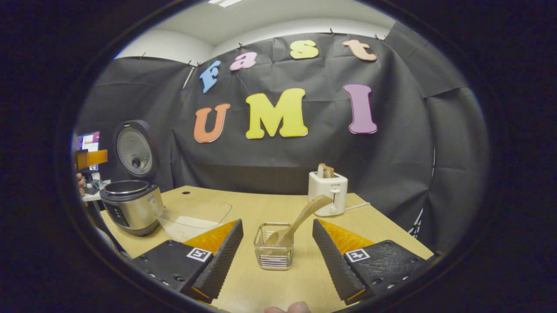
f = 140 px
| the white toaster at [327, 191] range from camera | 0.483 m |
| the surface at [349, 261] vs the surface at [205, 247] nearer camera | the surface at [349, 261] |
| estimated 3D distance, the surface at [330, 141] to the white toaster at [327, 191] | 0.320 m |
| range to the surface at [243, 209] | 0.595 m |
